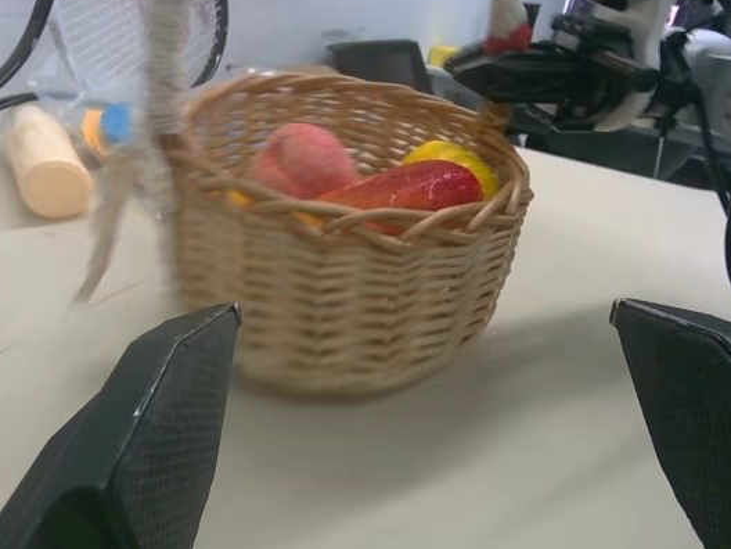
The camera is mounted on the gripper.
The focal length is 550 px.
**Out of the point at (191, 523) and the point at (677, 56), which one is the farther away?
1) the point at (191, 523)
2) the point at (677, 56)**
2

**Out of the point at (60, 57) and the point at (334, 82), which one is the farther away?
1) the point at (60, 57)
2) the point at (334, 82)**
1

**Out of the point at (104, 523) and the point at (417, 172), which one is the farther away?
1) the point at (104, 523)
2) the point at (417, 172)**
2

**Estimate the distance between the camera and the point at (555, 121).
1) 31.7 cm
2) 127.3 cm
3) 254.8 cm
4) 63.5 cm**
1

**Tell me the distance between the point at (677, 56) and the point at (191, 523).
1) 110.8 cm
2) 76.6 cm
3) 52.9 cm
4) 36.6 cm**
4

**Measure how far the point at (555, 121) and the point at (60, 57) are from each other.
1) 92.2 cm
2) 53.9 cm**
2

